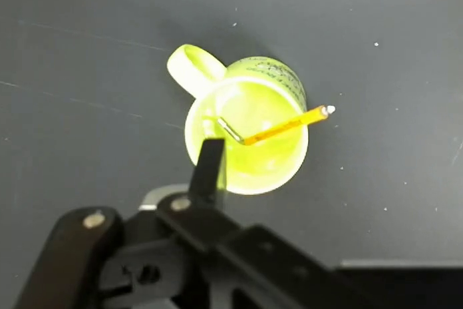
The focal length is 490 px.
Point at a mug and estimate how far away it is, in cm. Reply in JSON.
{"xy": [261, 102], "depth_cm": 41.0}
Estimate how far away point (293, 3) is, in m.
0.41
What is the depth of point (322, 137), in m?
0.44
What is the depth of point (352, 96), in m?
0.42
